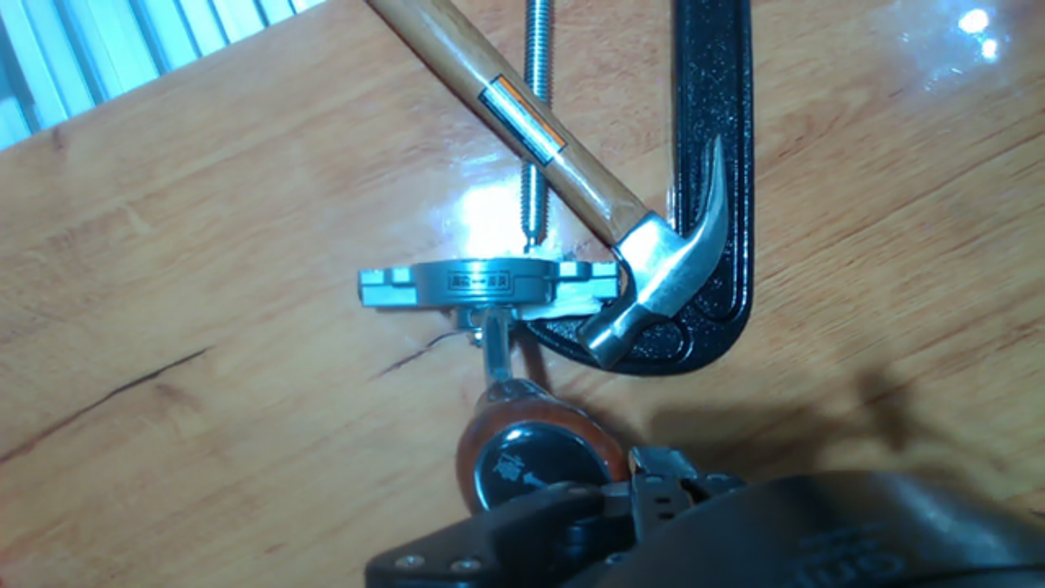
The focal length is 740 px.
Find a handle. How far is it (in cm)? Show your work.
Location: (444, 30)
Edge pixels: (489, 125), (528, 87)
Apparent size = sqrt((528 - 489)^2 + (125 - 87)^2) = 54 px
Real size ≈ 3.0 cm
Depth = focal length * real size / apparent size = 740 * 3.0 / 54 = 41.1 cm
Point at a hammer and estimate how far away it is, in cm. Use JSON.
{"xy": [670, 262], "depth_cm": 40.2}
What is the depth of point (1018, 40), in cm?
44.1
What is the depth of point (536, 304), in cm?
39.5
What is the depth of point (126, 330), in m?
0.458
